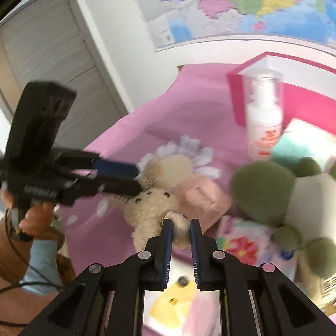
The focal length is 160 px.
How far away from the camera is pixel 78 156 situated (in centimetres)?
17.5

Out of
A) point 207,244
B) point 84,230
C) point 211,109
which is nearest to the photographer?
point 207,244

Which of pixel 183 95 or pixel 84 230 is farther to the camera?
pixel 183 95

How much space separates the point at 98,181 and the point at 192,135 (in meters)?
0.171

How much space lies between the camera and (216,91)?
36.3cm

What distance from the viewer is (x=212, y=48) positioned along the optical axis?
39.0 centimetres

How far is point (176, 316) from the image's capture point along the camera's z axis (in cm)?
9.2

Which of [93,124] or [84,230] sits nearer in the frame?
[84,230]

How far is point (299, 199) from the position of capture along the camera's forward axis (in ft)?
0.271

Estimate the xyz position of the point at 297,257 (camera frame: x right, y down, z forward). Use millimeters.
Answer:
(98, 67, 81)

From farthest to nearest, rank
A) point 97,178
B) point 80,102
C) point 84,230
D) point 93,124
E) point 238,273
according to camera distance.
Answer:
point 93,124, point 80,102, point 84,230, point 97,178, point 238,273

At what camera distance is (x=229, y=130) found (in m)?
0.223

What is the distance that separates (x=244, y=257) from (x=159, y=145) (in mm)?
225

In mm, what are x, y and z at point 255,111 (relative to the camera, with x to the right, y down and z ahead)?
(88, -61, 143)

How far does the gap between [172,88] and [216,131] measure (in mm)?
321

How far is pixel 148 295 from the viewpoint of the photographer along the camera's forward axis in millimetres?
114

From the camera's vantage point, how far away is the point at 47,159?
130 millimetres

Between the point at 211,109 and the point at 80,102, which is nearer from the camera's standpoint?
the point at 211,109

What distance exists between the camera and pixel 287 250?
0.082 m

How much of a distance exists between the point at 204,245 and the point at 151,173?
10.8 centimetres

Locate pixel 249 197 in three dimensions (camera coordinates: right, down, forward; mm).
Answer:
(62, 22, 112)

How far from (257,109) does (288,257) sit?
0.140 meters

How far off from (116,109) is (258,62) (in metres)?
1.277
